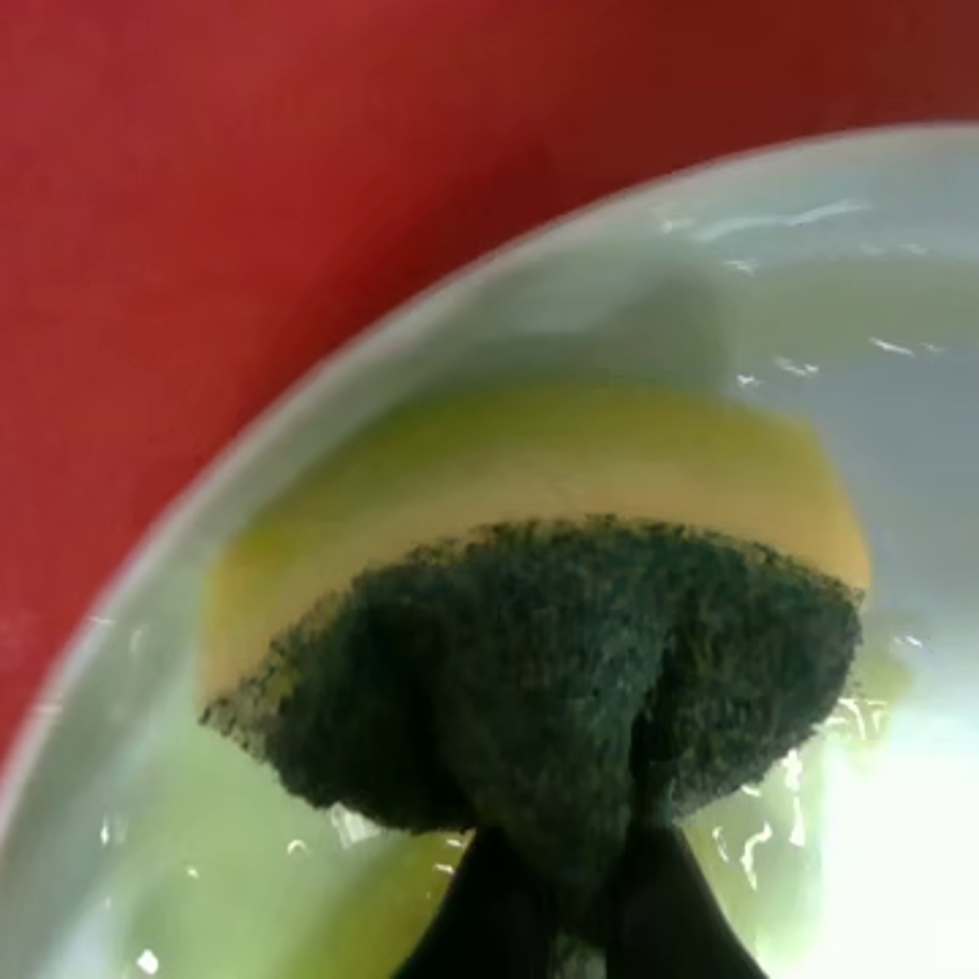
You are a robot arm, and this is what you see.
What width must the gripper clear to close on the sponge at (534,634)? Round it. That'd be about 6 cm.
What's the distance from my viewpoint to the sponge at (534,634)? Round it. Looks like 7 cm.
